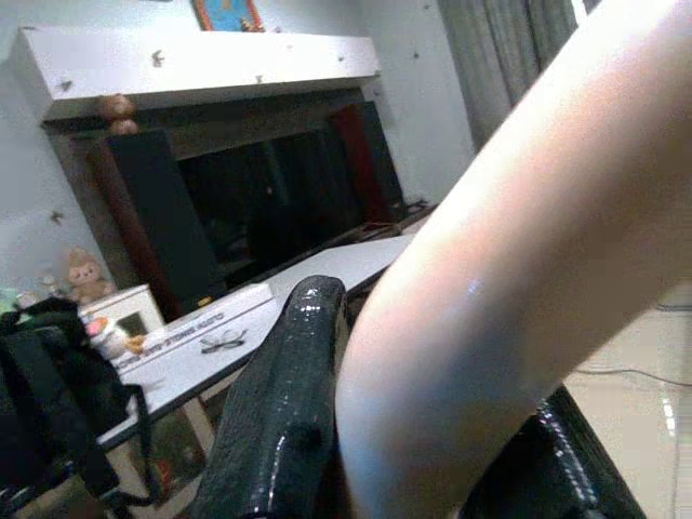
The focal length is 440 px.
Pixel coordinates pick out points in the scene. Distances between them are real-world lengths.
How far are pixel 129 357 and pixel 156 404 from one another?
0.117 metres

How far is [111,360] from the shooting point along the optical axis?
0.876 meters

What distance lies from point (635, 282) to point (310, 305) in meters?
0.049

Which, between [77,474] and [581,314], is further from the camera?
[77,474]

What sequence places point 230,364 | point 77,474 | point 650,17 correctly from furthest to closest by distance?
point 230,364 > point 77,474 > point 650,17

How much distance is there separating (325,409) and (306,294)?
0.028 meters

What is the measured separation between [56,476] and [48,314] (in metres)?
0.285

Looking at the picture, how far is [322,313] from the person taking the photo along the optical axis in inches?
3.00

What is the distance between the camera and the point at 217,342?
1167 millimetres

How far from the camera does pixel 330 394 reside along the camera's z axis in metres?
0.061

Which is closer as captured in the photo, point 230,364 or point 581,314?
point 581,314

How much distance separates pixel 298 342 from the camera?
0.223ft

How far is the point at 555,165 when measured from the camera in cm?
5.6

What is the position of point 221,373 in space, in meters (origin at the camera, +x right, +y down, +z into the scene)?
(-0.274, 0.257, 0.949)

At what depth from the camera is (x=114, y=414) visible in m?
0.798

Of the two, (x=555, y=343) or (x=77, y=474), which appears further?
(x=77, y=474)

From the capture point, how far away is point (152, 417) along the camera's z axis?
853 millimetres

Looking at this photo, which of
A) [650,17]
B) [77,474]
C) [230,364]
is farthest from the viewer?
[230,364]

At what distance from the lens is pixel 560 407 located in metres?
0.068

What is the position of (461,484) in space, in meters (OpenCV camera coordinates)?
(0.016, 0.032, 0.061)

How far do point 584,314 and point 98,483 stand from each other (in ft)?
2.811

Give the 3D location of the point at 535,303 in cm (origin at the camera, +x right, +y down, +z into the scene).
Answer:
(2.5, 0.6, 5.9)
